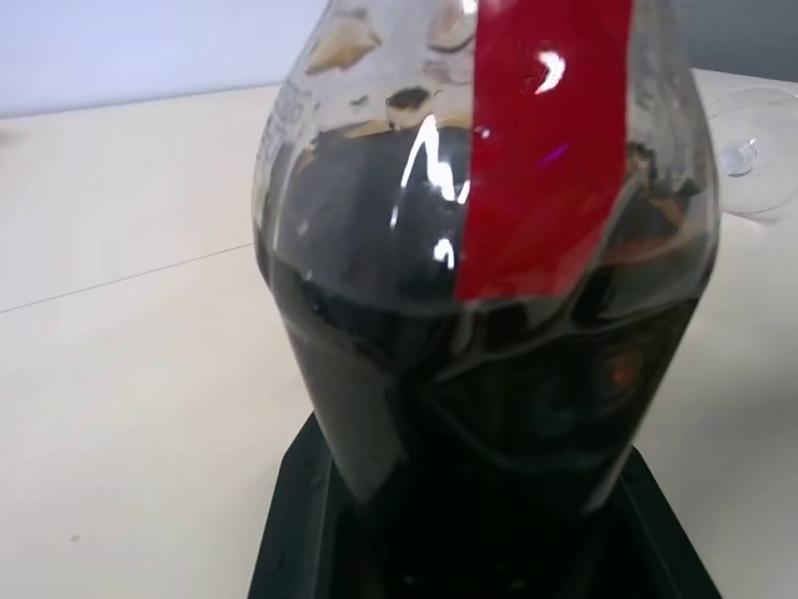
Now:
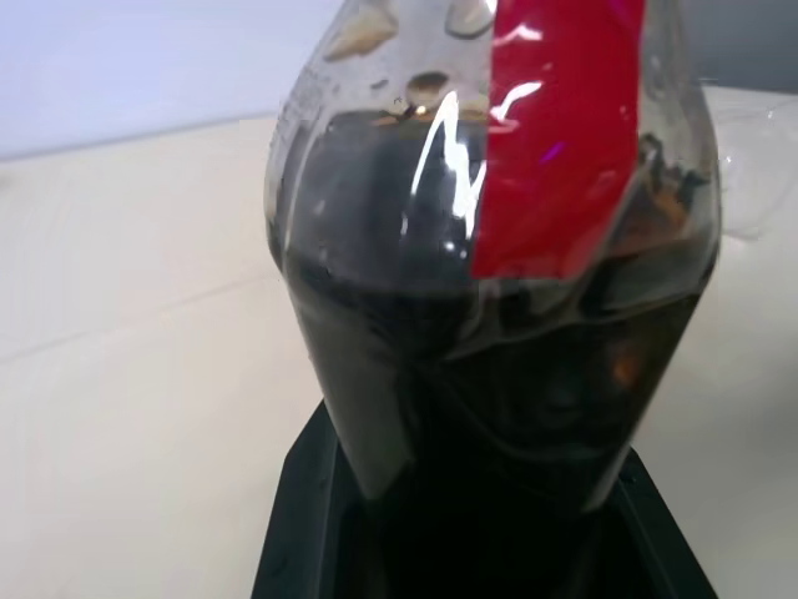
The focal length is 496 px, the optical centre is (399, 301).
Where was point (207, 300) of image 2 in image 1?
[210, 263]
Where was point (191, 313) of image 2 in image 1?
[193, 276]
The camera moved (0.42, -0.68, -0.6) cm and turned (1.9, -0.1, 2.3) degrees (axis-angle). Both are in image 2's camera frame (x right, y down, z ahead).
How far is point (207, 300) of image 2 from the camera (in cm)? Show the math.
Match in image 1: (210, 263)
Lens distortion: small
Corrected for the turn = (210, 263) rotated by (-1.9, 0.1, -2.3) degrees = (210, 287)
Disparity in y = 287 - 300 = -13 px
Pixels from centre = 287 - 301 = -14 px
Depth = (focal length · move down - pixels from centre · move ahead) / disparity = (496 · (-0.68) - (-14) · (-0.6)) / (-13) = (-337.28 - 8.4) / (-13) = -345.68 / (-13) = 26.6 cm
